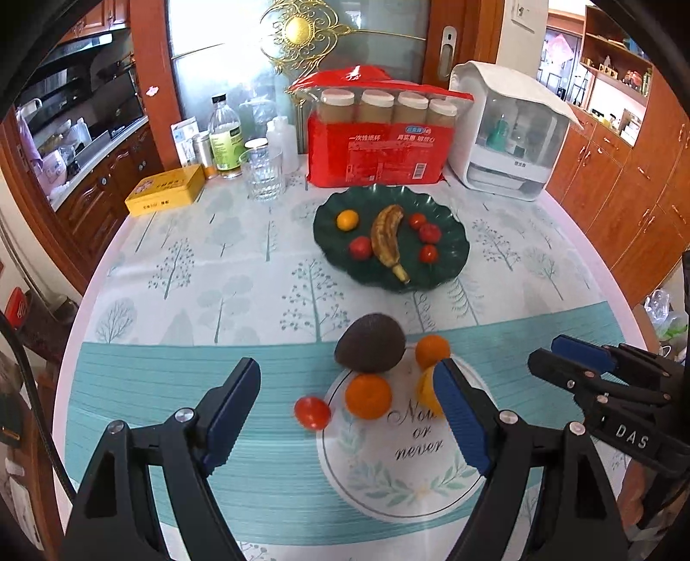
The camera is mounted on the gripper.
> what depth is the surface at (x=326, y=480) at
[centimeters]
21.1 centimeters
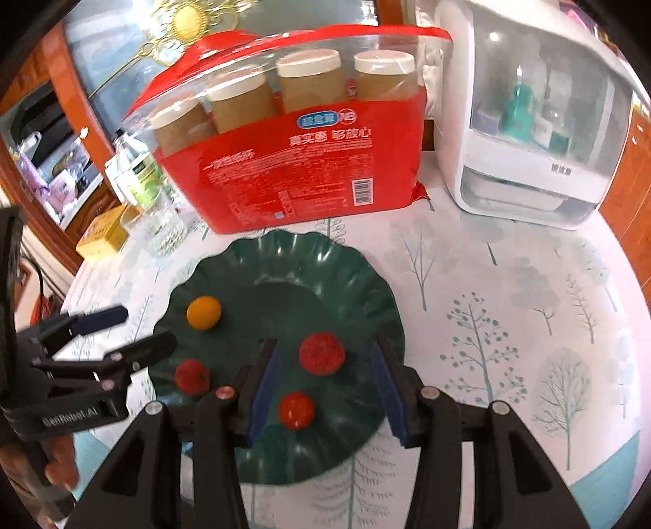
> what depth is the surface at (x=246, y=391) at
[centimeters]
7.6 centimeters
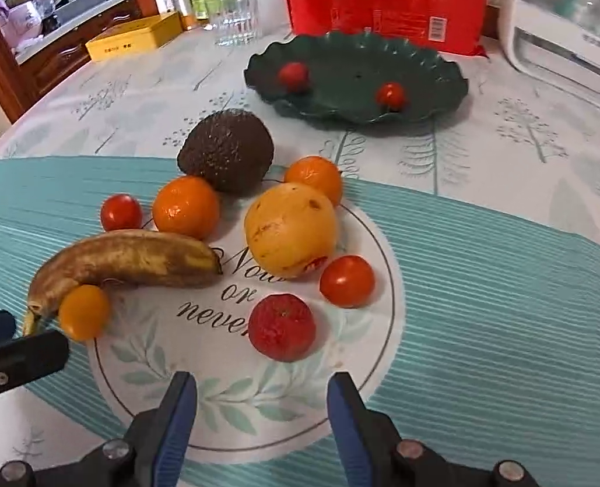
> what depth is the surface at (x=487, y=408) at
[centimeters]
15.6 centimeters
